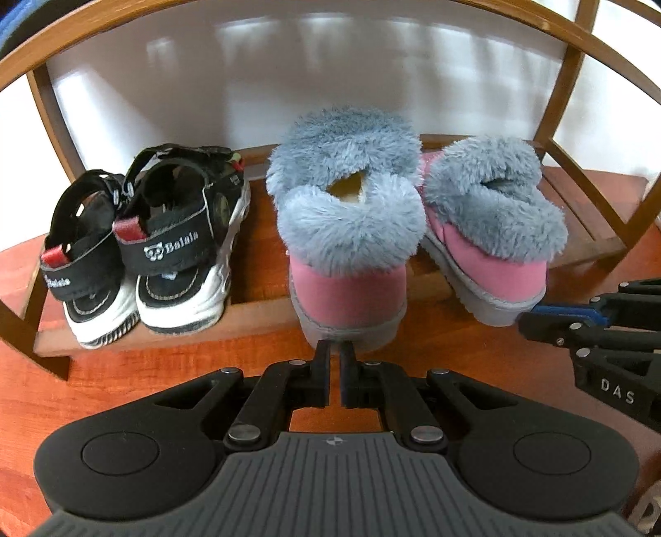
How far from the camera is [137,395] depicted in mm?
209

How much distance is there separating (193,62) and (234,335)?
0.268 metres

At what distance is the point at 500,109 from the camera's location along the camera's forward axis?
1.113 ft

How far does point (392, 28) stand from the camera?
0.805ft

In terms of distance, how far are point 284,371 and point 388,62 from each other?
1.081 ft

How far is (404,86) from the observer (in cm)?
30.3

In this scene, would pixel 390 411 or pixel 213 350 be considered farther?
pixel 213 350

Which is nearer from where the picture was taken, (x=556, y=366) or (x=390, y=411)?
(x=390, y=411)

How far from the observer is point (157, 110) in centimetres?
26.0

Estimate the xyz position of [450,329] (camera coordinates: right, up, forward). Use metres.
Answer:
(0.102, -0.050, 0.256)

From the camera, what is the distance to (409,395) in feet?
0.247

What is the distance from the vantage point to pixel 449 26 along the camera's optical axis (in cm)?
24.4

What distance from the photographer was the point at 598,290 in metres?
0.282

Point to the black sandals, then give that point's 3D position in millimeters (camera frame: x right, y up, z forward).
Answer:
(145,248), at (-101, 13, 142)

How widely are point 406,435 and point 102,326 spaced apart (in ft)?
0.677

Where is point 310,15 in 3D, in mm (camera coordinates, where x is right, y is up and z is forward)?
(-24, 253, 223)

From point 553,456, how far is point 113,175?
0.904 ft

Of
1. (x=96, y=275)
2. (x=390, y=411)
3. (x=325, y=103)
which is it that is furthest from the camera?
(x=325, y=103)
